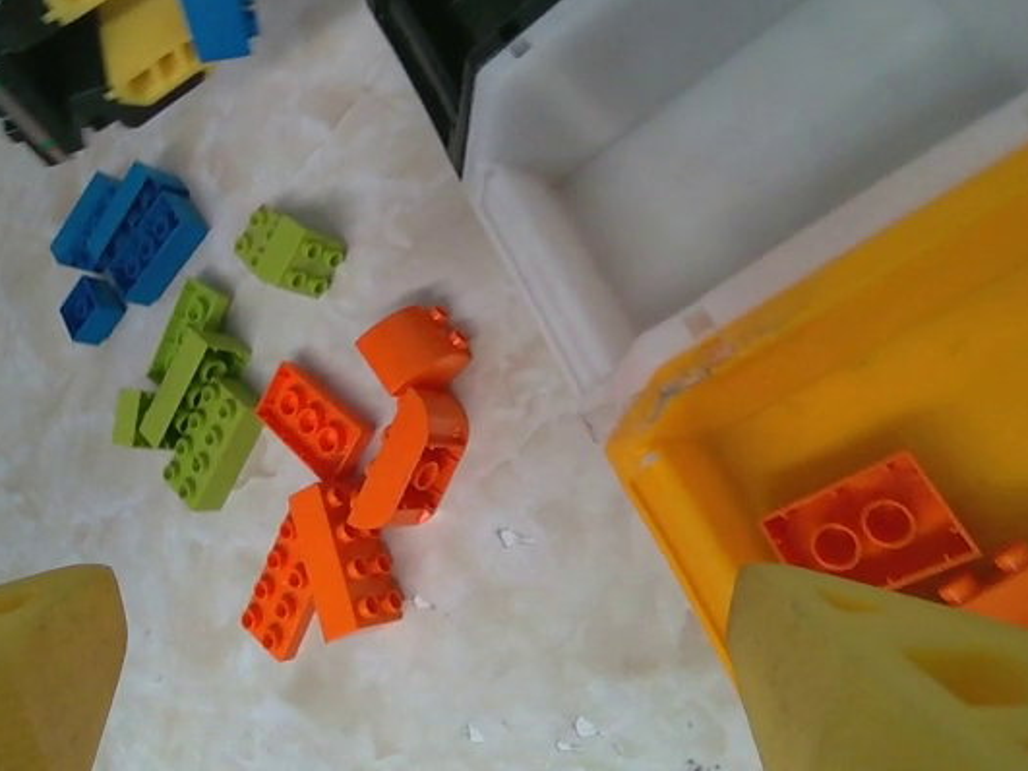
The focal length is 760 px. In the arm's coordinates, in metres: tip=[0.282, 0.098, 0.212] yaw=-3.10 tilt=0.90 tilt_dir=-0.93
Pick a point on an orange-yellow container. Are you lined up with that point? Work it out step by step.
Orange-yellow container: pixel (829, 365)
Spot straight below the gripper: (758, 546)
Error right in the image ≈ 0.026 m
Error up in the image ≈ 0.055 m
Image right, in the arm's axes = (cos(yaw), sin(yaw)) = (cos(-3.10), sin(-3.10)) = (-0.999, -0.042)
Image up, in the arm's axes = (-sin(yaw), cos(yaw)) = (0.042, -0.999)
Move = error right × image right + error up × image up = 0.026 × (-0.999, -0.042) + 0.055 × (0.042, -0.999) = (-0.024, -0.056) m
Goal = tip + move = (0.282, 0.098) + (-0.024, -0.056) = (0.258, 0.042) m
Distance to move = √((-0.024)² + (-0.056)²) = 0.061 m
Lined up (within 0.02 m)? 0.061 ≥ 0.02, so no
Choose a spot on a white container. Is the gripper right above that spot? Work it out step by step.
White container: pixel (732, 93)
Spot straight below the gripper: (758, 546)
Error right in the image ≈ 0.005 m, ignoring height (the point only appears left of the landing spot because of the viewpoint)
Error up in the image ≈ 0.165 m
Image right, in the arm's axes = (cos(yaw), sin(yaw)) = (cos(-3.10), sin(-3.10)) = (-0.999, -0.042)
Image up, in the arm's axes = (-sin(yaw), cos(yaw)) = (0.042, -0.999)
Move = error right × image right + error up × image up = 0.005 × (-0.999, -0.042) + 0.165 × (0.042, -0.999) = (0.002, -0.165) m
Goal = tip + move = (0.282, 0.098) + (0.002, -0.165) = (0.284, -0.067) m
Distance to move = √(0.002² + (-0.165)²) = 0.165 m
Lined up (within 0.02 m)? 0.165 ≥ 0.02, so no
